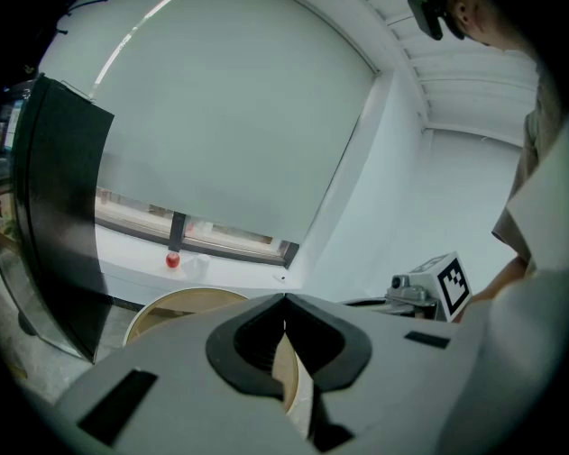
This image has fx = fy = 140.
How far is point (294, 168) from where the picture was taken? No need to be exact. Use a full sentence.
Answer: From the look of it, point (294, 168) is 852 millimeters from the camera.
How much distance separates the camera from point (206, 150)? No need to be exact. Use a full sentence.
Answer: The scene depth at point (206, 150) is 601 millimeters.
In this picture, how far from the camera is point (225, 127)? No need to be exact. Use a full sentence.
Answer: The distance between the lens and point (225, 127) is 596 millimeters.
which of point (179, 225) and point (364, 170) does the camera see from farther away
Use a full sentence.
Answer: For point (179, 225) versus point (364, 170), the deeper object is point (364, 170).
does point (362, 113) sit further than 2100 millimeters away from the lens
Yes or no?
Answer: no
Estimate how far point (225, 127) lies from point (294, 168) in the physical scene. No need to be exact. Use a full sentence.
Answer: A straight line from point (294, 168) to point (225, 127) would be 475 millimeters long.
Estimate the real-world distance between point (362, 113) and point (179, 225). No need to be exact. Use a full sentence.
Answer: The segment joining point (362, 113) and point (179, 225) has a length of 1657 millimeters.
Distance of point (371, 277) from the lens? No need to be exact. Use a full sentence.
Answer: Seen from the camera, point (371, 277) lies at a depth of 1482 millimeters.
